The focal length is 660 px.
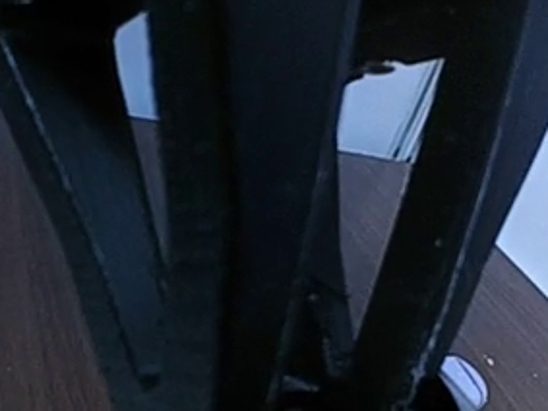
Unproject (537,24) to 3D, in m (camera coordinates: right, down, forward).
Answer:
(0.030, -0.020, 0.068)

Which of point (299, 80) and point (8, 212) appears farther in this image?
point (8, 212)

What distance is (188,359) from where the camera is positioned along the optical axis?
5.7 centimetres

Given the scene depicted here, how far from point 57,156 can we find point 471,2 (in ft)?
0.167

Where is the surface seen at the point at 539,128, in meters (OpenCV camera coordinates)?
(0.032, -0.009, 0.074)

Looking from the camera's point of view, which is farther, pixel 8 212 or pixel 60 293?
pixel 8 212

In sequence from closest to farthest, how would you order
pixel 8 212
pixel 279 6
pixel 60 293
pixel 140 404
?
pixel 279 6 < pixel 140 404 < pixel 60 293 < pixel 8 212

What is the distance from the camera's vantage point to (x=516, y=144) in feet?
0.234

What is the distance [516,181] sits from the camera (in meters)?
0.073

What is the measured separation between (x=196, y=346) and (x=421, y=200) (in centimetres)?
3.1

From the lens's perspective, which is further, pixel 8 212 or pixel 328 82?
pixel 8 212

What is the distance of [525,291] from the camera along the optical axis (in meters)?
0.650

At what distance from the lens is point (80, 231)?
72 mm

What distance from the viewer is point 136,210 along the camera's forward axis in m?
0.076

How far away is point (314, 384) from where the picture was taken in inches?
3.13

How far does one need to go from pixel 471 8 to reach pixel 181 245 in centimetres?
4.3

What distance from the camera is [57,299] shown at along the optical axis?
0.383 metres

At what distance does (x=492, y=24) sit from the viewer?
0.069m

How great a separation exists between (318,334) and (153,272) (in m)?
0.024

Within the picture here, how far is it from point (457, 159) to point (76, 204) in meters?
0.043

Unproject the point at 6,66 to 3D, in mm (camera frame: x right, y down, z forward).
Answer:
(-33, -17, 75)

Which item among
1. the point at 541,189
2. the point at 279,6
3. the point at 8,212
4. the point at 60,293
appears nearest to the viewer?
the point at 279,6
